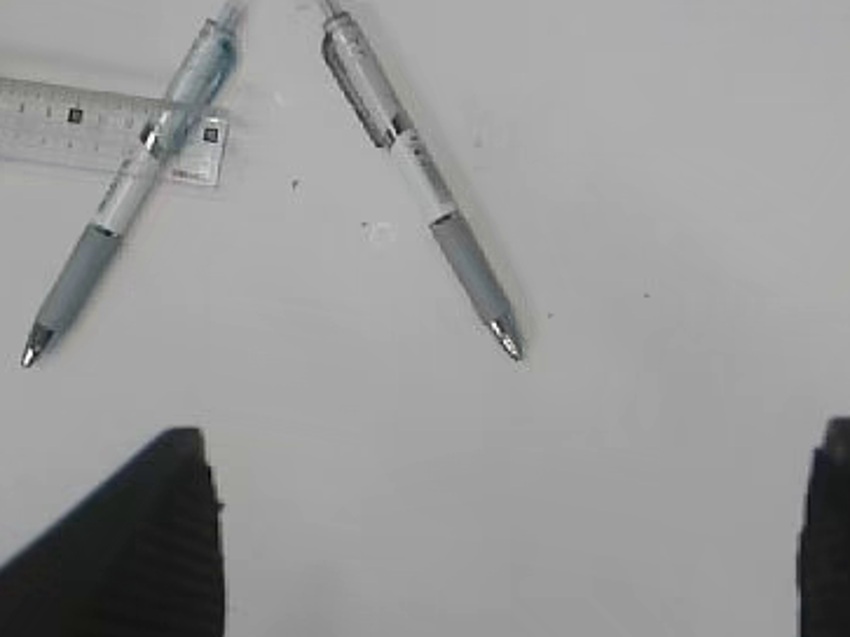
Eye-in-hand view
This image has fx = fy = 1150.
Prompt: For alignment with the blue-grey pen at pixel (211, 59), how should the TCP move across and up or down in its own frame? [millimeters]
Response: left by 99 / down by 47

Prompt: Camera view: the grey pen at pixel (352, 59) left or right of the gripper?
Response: left

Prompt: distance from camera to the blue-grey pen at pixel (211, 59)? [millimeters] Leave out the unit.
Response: 415

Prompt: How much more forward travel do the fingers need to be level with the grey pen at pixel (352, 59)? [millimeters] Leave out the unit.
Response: 296

